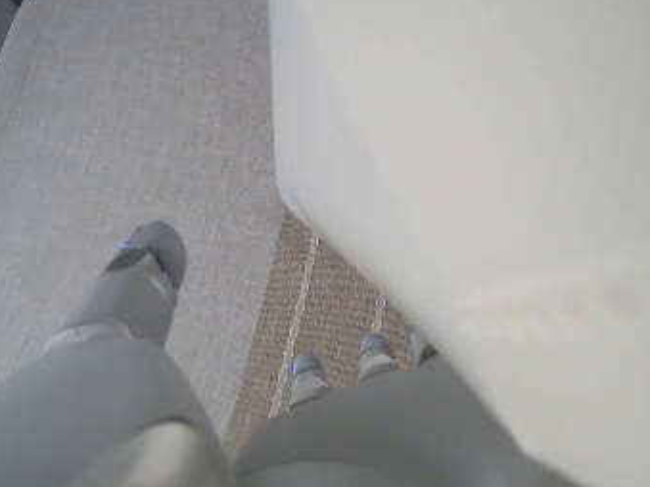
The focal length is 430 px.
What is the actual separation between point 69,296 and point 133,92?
0.311 metres

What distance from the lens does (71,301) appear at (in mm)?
637

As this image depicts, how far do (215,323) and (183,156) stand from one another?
247 millimetres

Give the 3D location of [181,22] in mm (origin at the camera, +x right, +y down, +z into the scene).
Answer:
(-238, -339, 755)

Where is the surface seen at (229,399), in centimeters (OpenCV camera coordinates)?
(-12.5, 19.1, 56.7)

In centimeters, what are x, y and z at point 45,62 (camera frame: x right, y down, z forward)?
(-46.7, -27.7, 76.5)

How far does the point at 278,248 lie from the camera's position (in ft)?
2.024

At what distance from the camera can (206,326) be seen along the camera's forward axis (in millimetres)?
600

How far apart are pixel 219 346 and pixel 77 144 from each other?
38.7 cm

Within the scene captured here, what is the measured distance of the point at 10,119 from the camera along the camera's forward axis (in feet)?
2.434

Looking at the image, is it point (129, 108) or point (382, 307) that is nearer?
point (382, 307)

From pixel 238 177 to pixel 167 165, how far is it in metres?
0.115

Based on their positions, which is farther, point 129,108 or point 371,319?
point 129,108

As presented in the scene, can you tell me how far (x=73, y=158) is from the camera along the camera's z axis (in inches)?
27.80

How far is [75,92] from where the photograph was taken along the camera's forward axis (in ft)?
2.430

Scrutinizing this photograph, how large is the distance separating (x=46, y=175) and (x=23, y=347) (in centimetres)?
24.6

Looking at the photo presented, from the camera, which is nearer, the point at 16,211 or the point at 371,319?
the point at 371,319

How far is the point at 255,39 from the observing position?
725mm

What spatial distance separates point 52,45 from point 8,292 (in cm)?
39.3

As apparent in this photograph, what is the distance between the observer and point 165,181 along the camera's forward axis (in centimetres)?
67.3

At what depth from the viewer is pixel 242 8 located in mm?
745
